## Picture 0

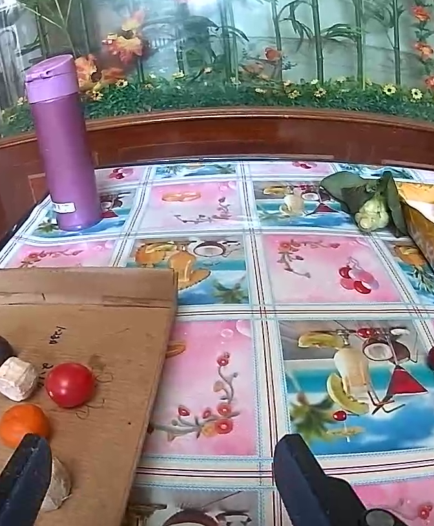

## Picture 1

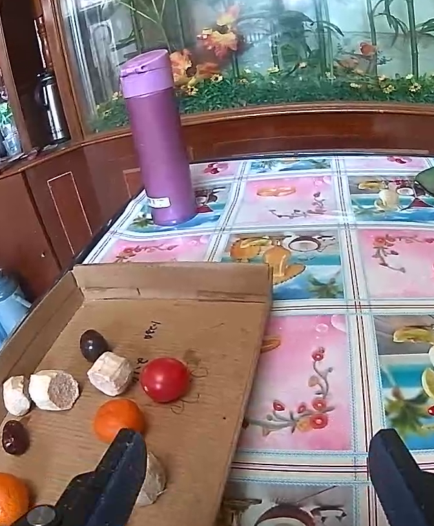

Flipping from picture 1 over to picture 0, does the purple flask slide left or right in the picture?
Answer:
left
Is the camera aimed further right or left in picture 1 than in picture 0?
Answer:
left
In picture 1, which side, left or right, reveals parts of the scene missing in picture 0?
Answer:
left
